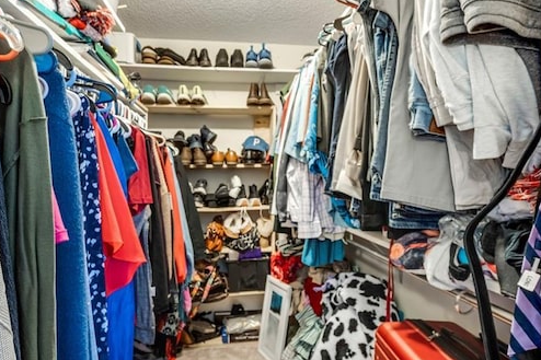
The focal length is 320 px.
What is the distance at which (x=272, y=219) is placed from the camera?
257cm

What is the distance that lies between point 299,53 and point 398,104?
2245mm

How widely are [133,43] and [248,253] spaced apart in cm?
170

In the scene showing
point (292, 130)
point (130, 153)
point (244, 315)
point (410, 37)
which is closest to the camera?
point (410, 37)

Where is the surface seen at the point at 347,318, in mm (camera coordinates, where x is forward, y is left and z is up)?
(1470, -360, -653)

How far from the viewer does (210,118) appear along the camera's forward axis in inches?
107

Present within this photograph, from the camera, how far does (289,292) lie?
2155mm

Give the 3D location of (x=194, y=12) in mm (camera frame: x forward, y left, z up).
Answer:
(2214, 526, 1148)

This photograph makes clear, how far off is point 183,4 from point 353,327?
217cm

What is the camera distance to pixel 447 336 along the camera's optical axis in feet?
2.90

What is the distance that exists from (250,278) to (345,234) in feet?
3.27

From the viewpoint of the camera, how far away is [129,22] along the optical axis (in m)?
2.31

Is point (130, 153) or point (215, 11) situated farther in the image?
point (215, 11)

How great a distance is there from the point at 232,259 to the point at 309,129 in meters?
1.53

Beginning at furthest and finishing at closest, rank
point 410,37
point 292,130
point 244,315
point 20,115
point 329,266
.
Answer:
point 244,315 > point 329,266 > point 292,130 > point 410,37 > point 20,115

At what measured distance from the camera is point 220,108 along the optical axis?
2515mm

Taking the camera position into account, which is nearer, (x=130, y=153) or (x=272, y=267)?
(x=130, y=153)

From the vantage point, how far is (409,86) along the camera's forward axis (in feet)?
2.49

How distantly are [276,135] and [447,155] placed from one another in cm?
142

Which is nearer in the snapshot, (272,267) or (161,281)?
(161,281)

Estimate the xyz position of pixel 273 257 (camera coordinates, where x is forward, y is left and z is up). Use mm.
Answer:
(2373, -18, -589)

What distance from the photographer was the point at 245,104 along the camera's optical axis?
265cm

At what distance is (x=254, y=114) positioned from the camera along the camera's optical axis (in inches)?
107
